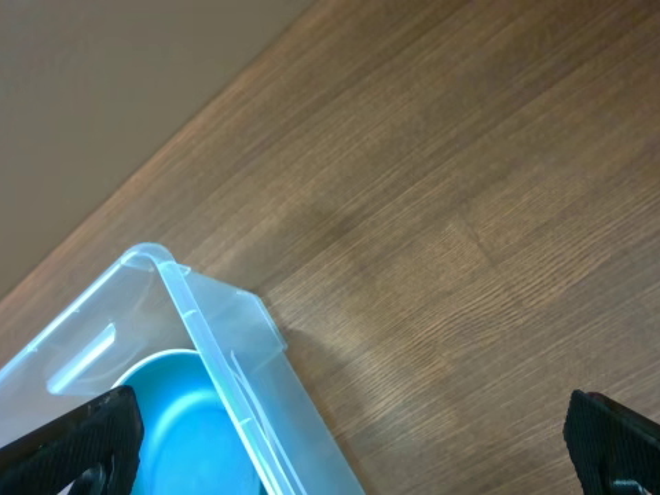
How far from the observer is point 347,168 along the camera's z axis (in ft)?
1.399

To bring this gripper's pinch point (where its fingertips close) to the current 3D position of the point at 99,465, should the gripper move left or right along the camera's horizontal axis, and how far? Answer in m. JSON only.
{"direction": "left", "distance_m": 0.049}

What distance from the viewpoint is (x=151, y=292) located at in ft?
1.195

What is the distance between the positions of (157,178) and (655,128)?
49.3 centimetres

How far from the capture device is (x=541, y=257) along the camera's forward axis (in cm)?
33.8

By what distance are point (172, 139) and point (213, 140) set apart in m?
0.060

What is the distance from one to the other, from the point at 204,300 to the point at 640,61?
1.262 ft

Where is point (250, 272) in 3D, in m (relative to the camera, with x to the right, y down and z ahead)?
(-0.077, 0.025, 0.449)

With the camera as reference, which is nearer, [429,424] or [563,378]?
[563,378]

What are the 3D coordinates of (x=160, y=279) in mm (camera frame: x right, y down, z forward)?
(-131, 25, 356)

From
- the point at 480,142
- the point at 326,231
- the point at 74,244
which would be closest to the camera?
the point at 480,142

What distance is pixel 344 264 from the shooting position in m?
0.408

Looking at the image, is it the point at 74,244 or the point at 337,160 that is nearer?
the point at 337,160

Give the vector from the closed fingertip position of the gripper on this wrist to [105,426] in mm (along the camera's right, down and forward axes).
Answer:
(-48, -2, -11)

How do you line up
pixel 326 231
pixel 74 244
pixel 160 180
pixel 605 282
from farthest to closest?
pixel 74 244 > pixel 160 180 > pixel 326 231 > pixel 605 282

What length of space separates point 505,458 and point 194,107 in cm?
46.5

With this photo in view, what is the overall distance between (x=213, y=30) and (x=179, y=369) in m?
0.325

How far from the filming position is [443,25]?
413mm

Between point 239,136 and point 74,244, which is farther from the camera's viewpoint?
point 74,244

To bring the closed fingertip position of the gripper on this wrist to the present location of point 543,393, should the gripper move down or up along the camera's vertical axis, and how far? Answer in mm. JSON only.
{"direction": "down", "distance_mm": 74}

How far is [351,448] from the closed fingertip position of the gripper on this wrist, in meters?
0.308

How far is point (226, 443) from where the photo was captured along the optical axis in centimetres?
38.5

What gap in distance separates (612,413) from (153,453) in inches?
16.28

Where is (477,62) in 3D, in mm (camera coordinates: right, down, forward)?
(134, -167, 392)

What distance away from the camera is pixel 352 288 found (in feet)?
1.313

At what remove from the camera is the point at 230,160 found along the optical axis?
0.489 meters

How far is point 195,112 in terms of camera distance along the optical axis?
1.696 feet
